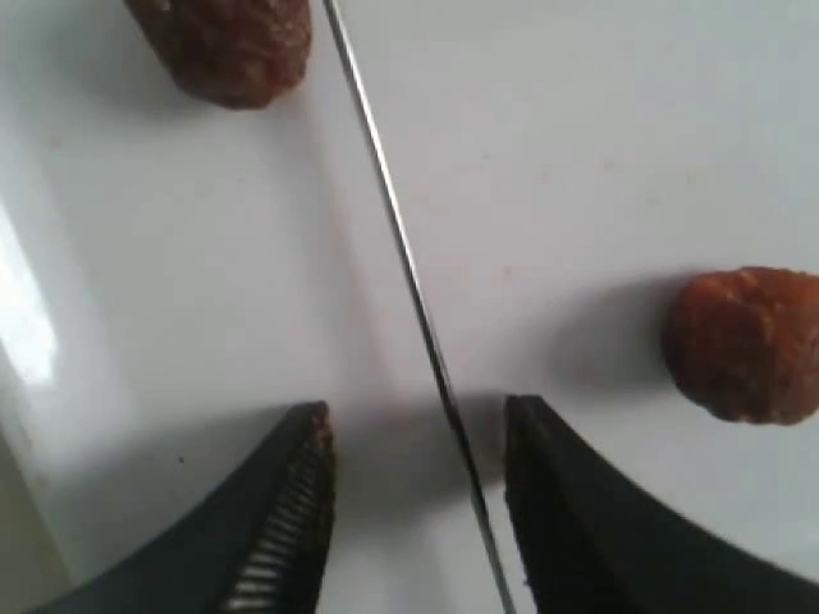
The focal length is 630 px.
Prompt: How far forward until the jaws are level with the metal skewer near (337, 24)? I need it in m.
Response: That'd be 0.012 m.

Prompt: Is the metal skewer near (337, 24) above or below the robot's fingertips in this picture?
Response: The metal skewer near (337, 24) appears above the robot's fingertips in the picture.

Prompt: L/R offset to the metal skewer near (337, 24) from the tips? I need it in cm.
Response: 1.3 cm left, more or less.

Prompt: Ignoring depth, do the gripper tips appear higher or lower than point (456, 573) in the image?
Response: The gripper tips are higher in the image.

